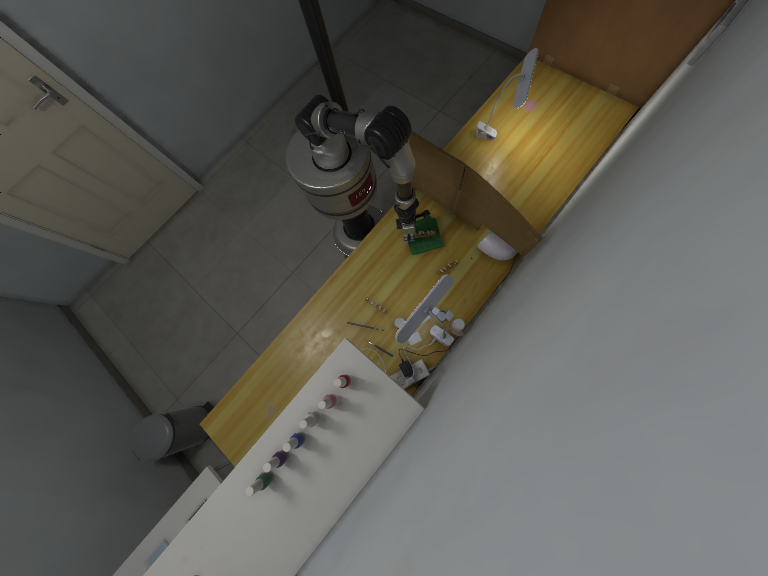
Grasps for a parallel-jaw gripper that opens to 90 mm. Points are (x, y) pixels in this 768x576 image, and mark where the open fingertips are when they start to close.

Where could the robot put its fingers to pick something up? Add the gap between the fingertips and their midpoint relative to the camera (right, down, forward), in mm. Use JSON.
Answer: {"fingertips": [[305, 408], [316, 432]], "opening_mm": 53, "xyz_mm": [-154, 276, 604]}

